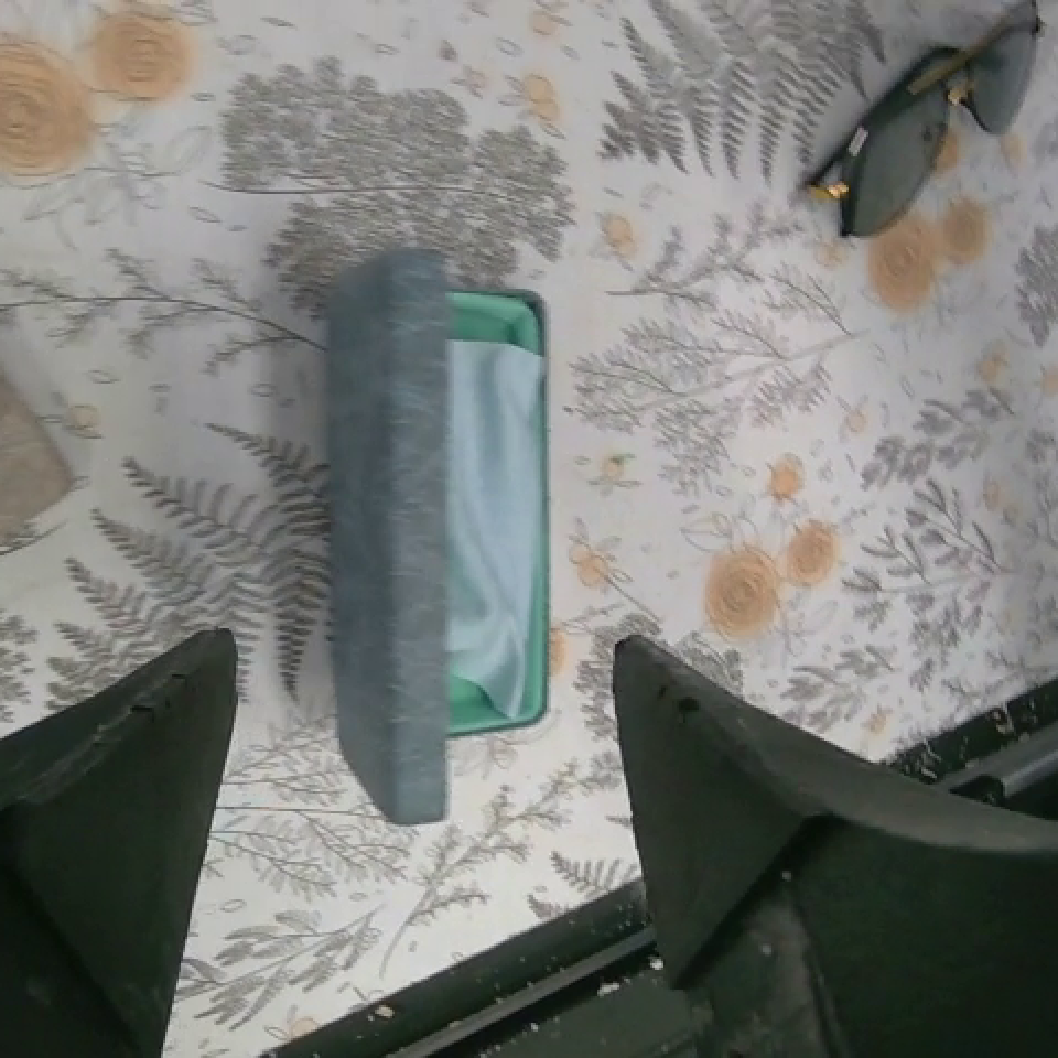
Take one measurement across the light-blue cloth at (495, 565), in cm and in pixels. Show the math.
True size ≈ 13.0 cm
Endpoints: (495, 344), (495, 706)
Apparent size = 706 - 344 = 362 px
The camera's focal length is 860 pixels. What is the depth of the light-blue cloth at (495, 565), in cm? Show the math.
Distance from the camera = focal length × true size / apparent size = 860 × 13.0 / 362 = 30.9 cm
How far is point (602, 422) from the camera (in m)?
0.34
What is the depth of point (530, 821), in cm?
35.1
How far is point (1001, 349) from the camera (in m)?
0.42
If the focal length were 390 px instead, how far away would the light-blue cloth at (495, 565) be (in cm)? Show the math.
Distance from the camera = focal length × true size / apparent size = 390 × 13.0 / 362 = 14.0 cm
